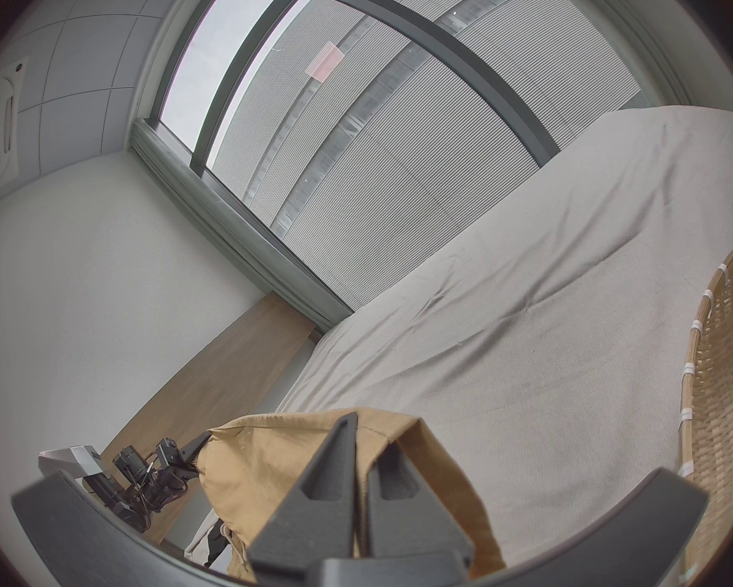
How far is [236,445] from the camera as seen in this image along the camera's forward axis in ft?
0.818

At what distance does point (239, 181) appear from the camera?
1.251 metres

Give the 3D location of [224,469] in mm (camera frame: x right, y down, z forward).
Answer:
(-205, 254, 223)

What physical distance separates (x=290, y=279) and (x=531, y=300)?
1.234m

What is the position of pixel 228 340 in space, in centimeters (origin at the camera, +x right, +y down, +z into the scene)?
(-73.7, 24.9, 103.0)

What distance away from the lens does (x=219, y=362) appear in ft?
3.046

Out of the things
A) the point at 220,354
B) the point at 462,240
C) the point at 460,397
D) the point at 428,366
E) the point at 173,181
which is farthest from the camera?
the point at 173,181

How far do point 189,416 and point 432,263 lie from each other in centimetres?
125.3

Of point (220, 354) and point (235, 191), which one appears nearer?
point (220, 354)

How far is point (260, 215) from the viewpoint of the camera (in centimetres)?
133.5

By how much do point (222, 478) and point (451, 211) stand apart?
3.868 feet

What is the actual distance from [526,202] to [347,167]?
83.0 centimetres

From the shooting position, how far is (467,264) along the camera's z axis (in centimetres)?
61.0

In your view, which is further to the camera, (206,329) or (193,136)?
(193,136)

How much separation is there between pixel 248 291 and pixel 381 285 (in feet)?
2.957

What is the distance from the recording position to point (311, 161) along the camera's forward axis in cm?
106.1

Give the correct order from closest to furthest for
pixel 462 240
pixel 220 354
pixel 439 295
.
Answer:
pixel 439 295 < pixel 462 240 < pixel 220 354

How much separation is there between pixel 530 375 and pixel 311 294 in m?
1.238

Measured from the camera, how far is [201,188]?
1145 mm

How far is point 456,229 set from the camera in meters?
1.010

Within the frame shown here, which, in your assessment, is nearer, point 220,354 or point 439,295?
point 439,295

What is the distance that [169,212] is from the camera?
120.1cm

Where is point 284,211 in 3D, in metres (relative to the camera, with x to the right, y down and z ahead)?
(-0.504, -0.510, 1.264)
